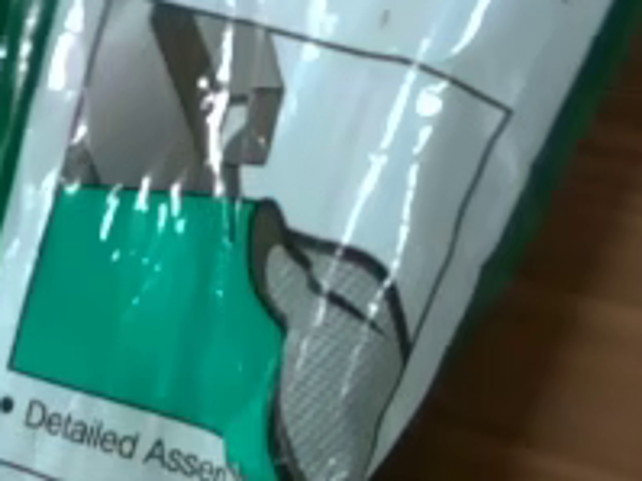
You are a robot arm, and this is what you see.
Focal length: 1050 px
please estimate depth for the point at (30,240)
Around 97 mm.

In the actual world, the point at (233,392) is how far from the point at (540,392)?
Around 30 mm.

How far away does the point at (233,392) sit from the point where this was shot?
Around 88 mm.

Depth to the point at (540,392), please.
Around 99 mm.

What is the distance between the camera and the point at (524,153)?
Around 85 mm.

